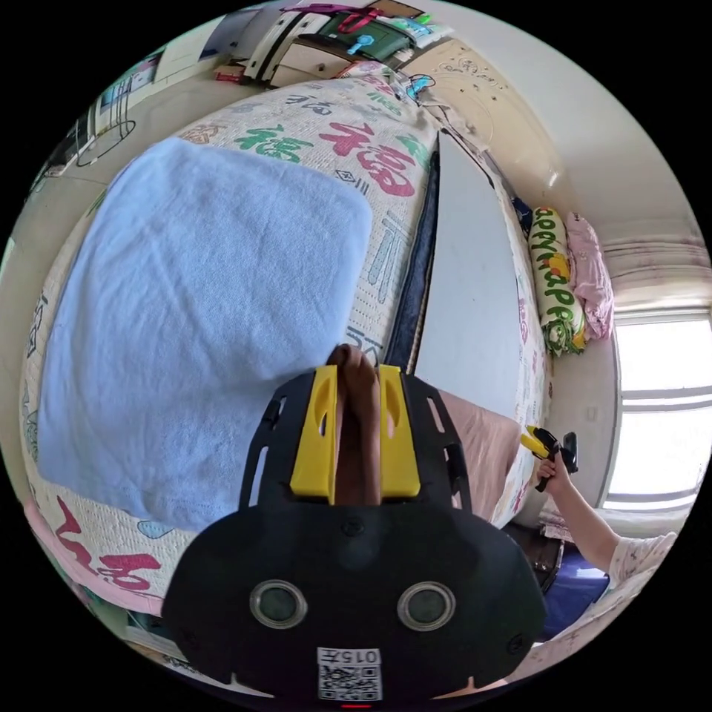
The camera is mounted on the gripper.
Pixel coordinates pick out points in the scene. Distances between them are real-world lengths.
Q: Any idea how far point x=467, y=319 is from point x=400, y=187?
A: approximately 346 millimetres
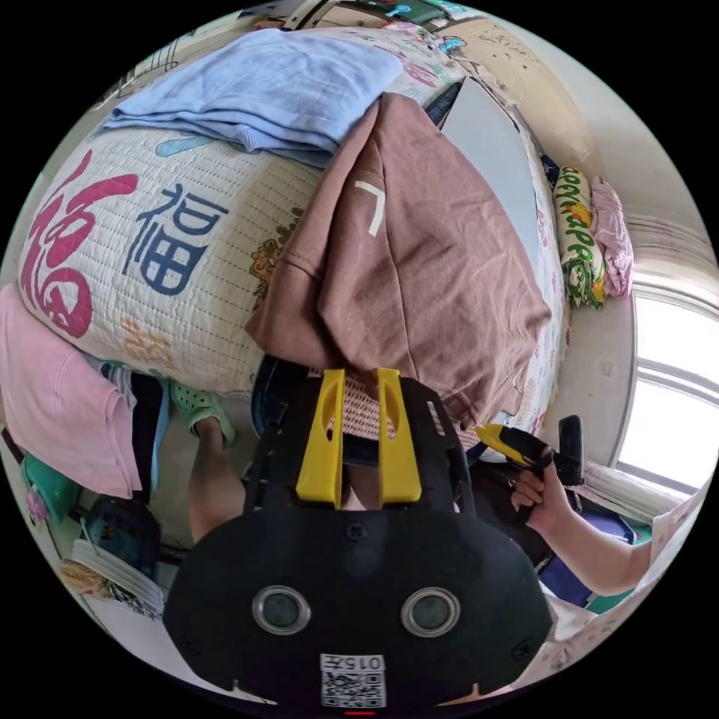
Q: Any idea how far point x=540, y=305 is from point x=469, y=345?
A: approximately 402 millimetres
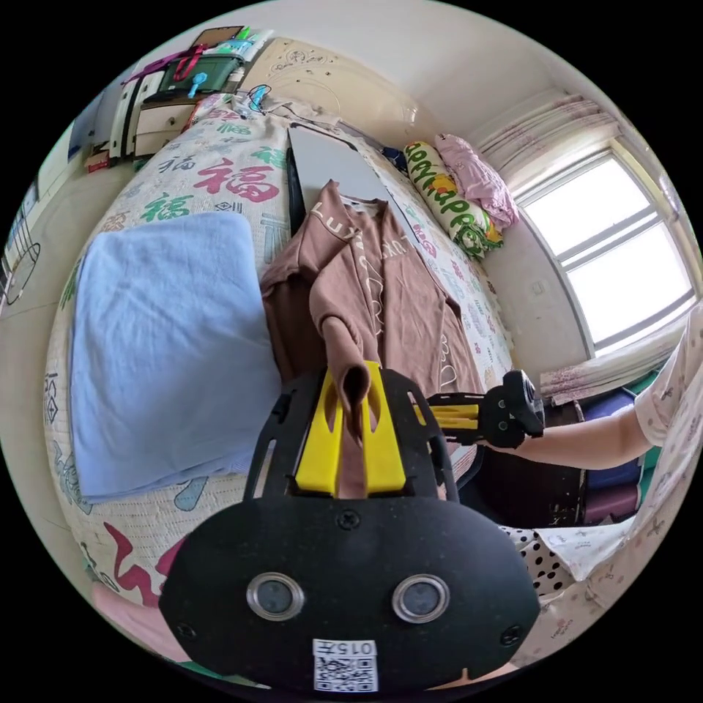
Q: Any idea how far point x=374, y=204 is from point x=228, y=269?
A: approximately 597 millimetres
